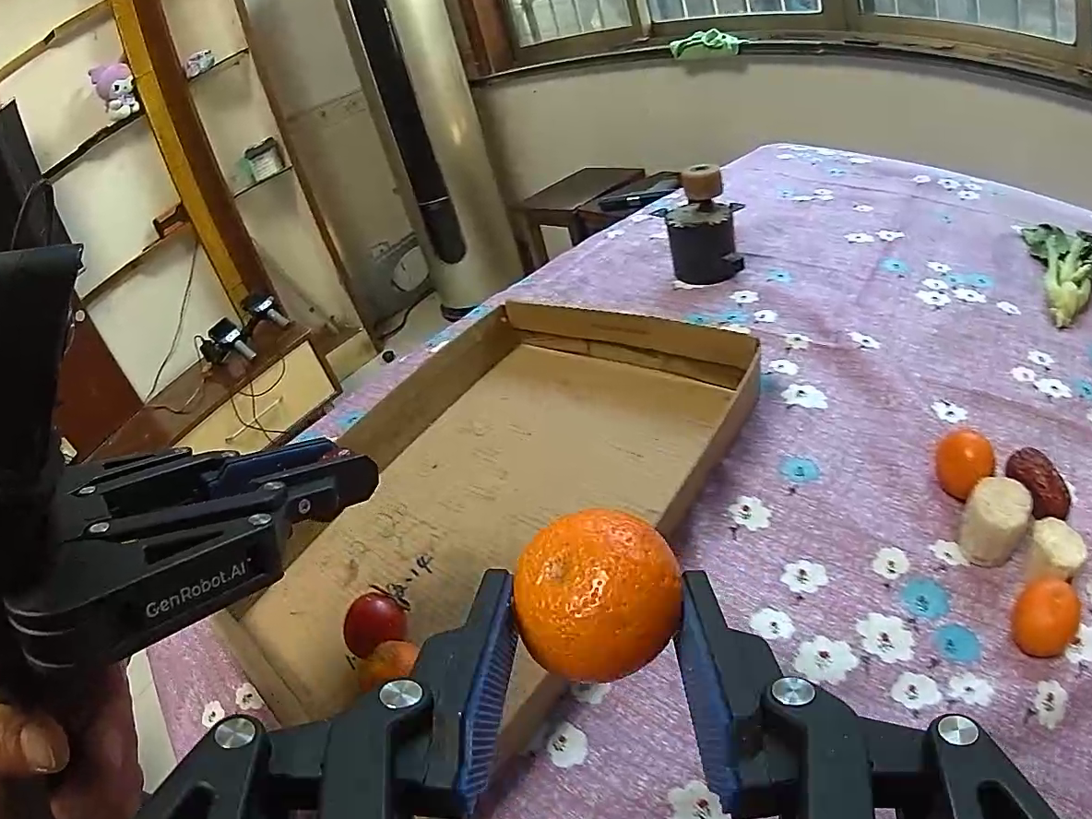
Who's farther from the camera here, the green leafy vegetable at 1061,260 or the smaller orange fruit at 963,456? green leafy vegetable
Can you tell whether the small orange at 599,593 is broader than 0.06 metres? No
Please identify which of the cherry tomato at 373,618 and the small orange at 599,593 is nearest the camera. small orange
